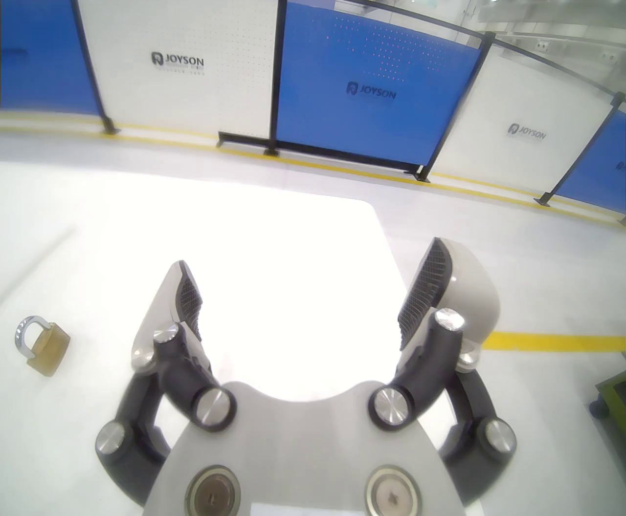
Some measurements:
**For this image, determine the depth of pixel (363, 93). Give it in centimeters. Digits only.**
172

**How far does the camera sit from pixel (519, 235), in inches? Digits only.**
69

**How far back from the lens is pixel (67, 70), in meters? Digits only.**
1.54

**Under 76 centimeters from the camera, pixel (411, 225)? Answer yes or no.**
no

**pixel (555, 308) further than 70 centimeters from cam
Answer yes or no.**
yes

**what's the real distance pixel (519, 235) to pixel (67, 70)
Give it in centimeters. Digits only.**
367

